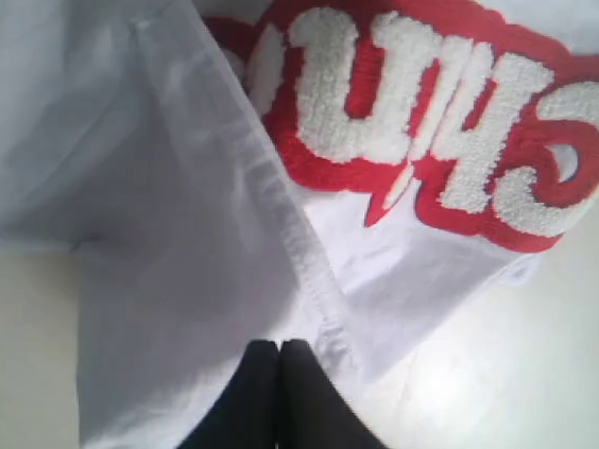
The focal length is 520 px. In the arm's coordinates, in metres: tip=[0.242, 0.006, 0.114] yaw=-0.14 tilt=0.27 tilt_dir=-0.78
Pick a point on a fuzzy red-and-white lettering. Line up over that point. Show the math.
Fuzzy red-and-white lettering: pixel (438, 117)
Where the gripper would land: (240, 261)
Gap right in the picture ≈ 0.077 m
Gap up in the picture ≈ 0.032 m
Picture right, in the arm's axes = (cos(yaw), sin(yaw)) = (cos(-0.14), sin(-0.14)) = (0.990, -0.140)
Picture up, in the arm's axes = (-sin(yaw), cos(yaw)) = (0.140, 0.990)
Move = gap right × picture right + gap up × picture up = 0.077 × (0.990, -0.140) + 0.032 × (0.140, 0.990) = (0.081, 0.021) m
Goal = tip + move = (0.242, 0.006) + (0.081, 0.021) = (0.323, 0.027) m
Distance to move = √(0.081² + 0.021²) = 0.084 m
Lined up before moving (within 0.02 m)? 0.084 ≥ 0.02, so no
